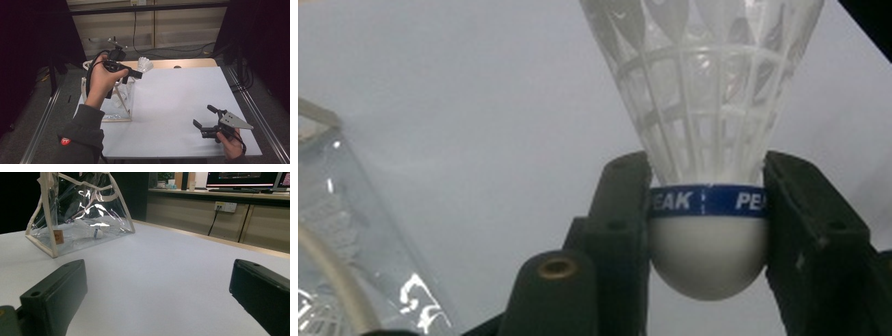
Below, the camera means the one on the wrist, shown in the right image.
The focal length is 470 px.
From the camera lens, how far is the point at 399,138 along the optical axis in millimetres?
342

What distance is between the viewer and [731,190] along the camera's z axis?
8.6cm

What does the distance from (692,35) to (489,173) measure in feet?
0.920

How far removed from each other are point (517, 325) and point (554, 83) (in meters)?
0.339

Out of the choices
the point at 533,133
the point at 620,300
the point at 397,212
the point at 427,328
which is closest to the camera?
the point at 620,300

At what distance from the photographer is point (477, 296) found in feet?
1.034

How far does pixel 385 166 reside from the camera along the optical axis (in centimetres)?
33.3

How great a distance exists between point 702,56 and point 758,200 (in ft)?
0.096

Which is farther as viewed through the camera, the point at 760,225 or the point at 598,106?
the point at 598,106

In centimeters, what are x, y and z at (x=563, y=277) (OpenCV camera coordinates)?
(-0.4, 1.6, 6.9)

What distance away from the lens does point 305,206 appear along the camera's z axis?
1.024 feet

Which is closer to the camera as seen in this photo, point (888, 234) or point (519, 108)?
point (519, 108)

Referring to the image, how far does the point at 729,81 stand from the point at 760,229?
29 millimetres

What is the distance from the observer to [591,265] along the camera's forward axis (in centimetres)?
7.1

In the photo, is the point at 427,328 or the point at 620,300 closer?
the point at 620,300

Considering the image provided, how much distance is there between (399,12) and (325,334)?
0.236 metres

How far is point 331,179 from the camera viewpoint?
0.321 metres

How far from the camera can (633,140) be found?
0.385 metres

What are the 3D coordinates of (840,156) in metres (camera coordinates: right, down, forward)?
(0.240, -0.012, 0.435)

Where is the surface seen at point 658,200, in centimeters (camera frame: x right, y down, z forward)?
(1.2, 0.6, 9.0)

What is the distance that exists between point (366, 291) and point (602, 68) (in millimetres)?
236

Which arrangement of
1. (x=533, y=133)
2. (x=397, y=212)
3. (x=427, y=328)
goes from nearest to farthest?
1. (x=427, y=328)
2. (x=397, y=212)
3. (x=533, y=133)

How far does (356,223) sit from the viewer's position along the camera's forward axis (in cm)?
31.5
